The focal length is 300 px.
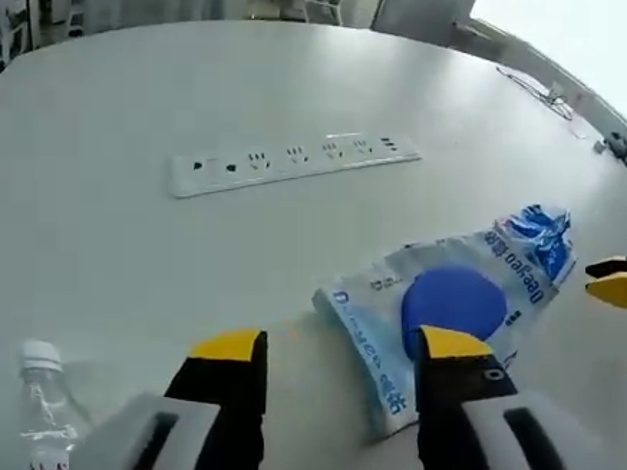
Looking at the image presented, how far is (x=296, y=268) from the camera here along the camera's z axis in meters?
0.228

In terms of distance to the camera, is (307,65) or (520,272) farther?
(307,65)

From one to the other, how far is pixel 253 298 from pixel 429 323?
0.416 feet

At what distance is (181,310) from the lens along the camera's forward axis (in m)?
0.188

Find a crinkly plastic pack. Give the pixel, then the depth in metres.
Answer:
[449, 301], 0.217 metres

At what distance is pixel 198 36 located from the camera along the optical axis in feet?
1.652

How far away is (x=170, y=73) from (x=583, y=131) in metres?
1.459

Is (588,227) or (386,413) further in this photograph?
(588,227)

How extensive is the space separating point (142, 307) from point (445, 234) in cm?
27.4

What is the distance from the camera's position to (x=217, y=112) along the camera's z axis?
1.092ft

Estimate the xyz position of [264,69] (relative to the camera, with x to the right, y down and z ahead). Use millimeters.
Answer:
(-85, -267, 436)

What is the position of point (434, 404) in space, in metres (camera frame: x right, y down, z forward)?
(0.030, 0.046, 0.066)

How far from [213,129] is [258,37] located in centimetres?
38.1

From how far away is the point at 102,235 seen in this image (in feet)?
0.668

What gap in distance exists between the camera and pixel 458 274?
0.771 feet

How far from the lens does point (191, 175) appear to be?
0.262 metres

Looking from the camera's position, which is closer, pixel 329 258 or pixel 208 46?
pixel 329 258

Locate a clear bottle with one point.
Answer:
(46, 426)

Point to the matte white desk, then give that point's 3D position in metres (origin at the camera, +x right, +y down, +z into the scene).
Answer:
[89,172], at (-0.227, -0.053, 0.237)

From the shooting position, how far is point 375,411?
16.9 cm
